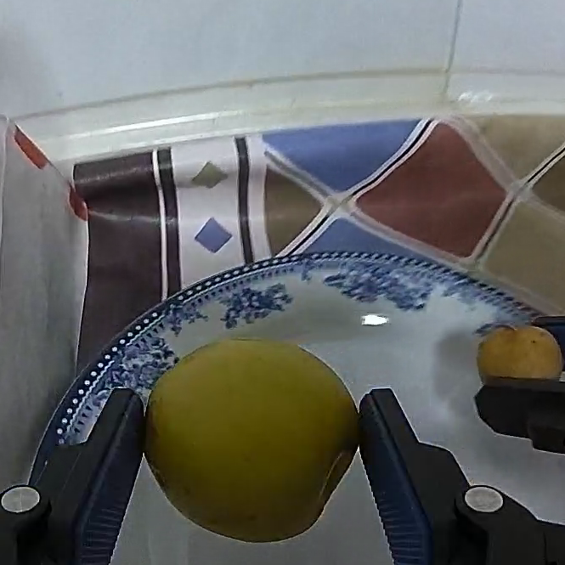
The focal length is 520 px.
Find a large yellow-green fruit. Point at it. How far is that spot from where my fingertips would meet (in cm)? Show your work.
Where the fingertips would meet: pixel (249, 403), depth ≈ 13.1 cm
Large yellow-green fruit: pixel (249, 438), depth ≈ 9.8 cm
Forward = object depth - fingertip depth = 9.8 - 13.1 = -3.3 cm
Right of the fingertips ≈ 0.0 cm
Down from the fingertips ≈ -0.1 cm
Total distance = √(forward² + right² + down²) = √((-3.3)² + 0.0² + (-0.1)²) = 3.3 cm
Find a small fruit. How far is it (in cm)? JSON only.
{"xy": [518, 353], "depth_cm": 15.0}
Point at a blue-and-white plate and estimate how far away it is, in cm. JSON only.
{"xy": [257, 302], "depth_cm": 20.9}
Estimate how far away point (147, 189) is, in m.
0.237
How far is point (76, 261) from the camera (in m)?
0.226
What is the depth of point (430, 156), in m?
0.246
